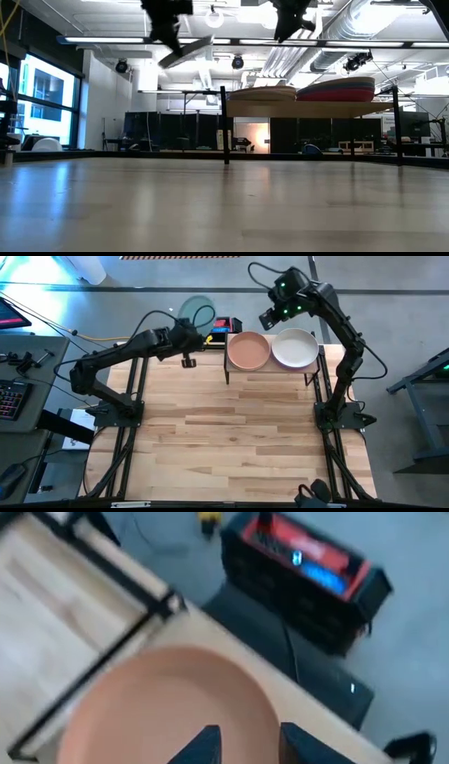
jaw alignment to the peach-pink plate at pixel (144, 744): left 3.0 inches / down 4.4 inches
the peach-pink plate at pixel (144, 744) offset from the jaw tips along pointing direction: 7.2 inches
